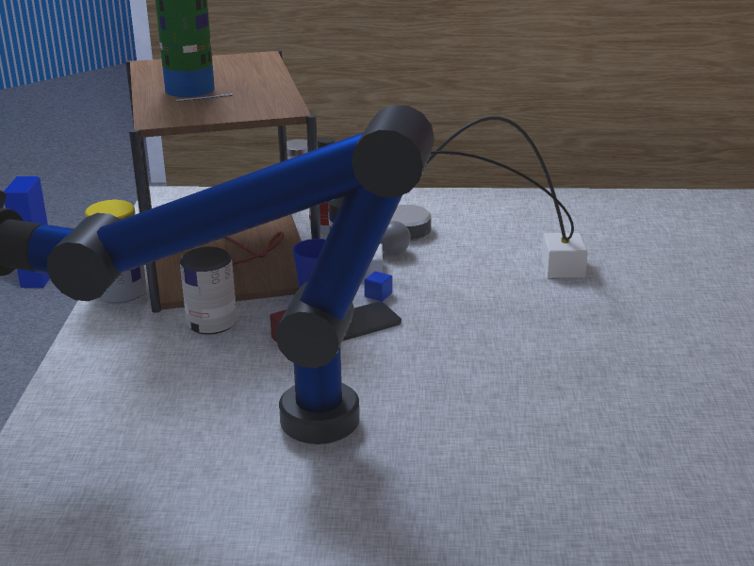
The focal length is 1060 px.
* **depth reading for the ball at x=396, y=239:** 1.73 m
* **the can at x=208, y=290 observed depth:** 1.50 m
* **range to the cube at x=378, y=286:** 1.61 m
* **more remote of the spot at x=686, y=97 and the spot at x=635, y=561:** the spot at x=686, y=97
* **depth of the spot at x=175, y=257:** 1.74 m
